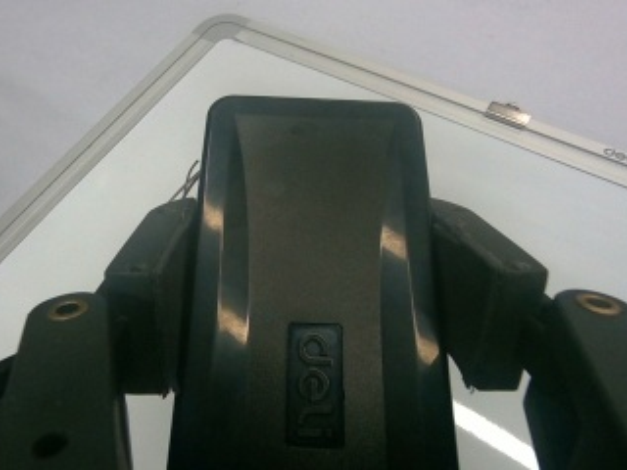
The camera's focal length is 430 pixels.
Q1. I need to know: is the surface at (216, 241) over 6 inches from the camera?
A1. no

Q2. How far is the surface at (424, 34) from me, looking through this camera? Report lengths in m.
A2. 0.247

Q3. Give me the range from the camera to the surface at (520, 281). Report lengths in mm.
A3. 71

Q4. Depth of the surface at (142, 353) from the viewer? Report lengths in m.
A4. 0.070

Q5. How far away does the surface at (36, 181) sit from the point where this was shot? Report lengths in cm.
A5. 20.2

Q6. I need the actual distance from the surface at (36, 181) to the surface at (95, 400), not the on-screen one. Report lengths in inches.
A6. 7.7

